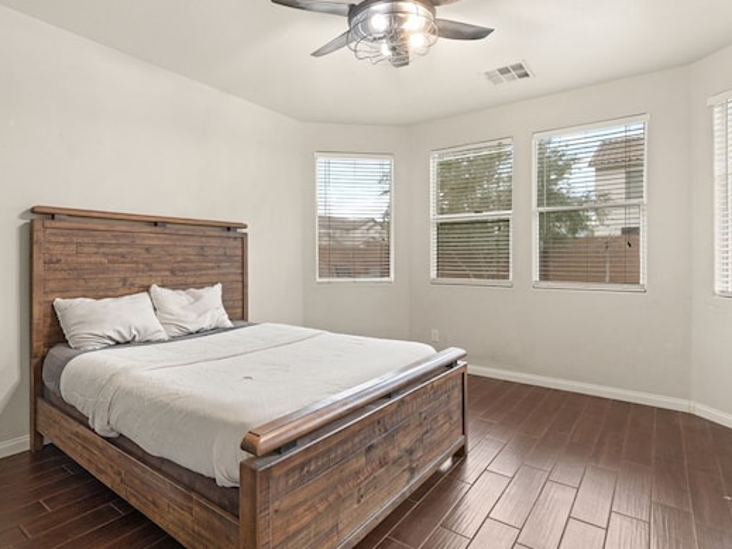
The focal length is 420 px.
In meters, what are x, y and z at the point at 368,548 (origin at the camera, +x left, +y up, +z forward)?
(-0.01, -1.14, 1.80)

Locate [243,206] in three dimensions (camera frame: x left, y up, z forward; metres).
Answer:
(1.17, 0.65, 4.00)

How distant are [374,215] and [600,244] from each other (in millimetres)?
2248

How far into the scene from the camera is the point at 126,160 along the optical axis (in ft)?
10.2

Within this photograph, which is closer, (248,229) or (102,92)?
(102,92)

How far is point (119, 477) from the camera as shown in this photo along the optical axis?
6.33 feet

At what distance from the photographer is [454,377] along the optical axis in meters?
2.56

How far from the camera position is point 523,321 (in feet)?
13.6

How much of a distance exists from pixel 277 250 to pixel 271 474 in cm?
317

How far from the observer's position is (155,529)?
6.18ft

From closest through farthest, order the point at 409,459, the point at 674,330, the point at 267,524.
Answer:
the point at 267,524 < the point at 409,459 < the point at 674,330

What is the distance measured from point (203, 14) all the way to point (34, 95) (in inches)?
47.4

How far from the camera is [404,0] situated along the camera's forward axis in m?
2.10

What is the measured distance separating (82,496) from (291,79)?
3.19 m

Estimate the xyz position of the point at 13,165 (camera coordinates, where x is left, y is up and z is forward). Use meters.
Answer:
(2.19, 0.67, 2.57)

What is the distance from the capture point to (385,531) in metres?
1.91

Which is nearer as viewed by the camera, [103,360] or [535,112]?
[103,360]

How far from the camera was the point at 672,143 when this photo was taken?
345 centimetres

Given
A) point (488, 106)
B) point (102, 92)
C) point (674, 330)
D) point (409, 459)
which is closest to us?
point (409, 459)

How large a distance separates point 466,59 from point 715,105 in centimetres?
187

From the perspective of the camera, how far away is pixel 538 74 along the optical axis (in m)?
3.47

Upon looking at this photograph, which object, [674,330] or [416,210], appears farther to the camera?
[416,210]

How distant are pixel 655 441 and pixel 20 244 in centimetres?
430
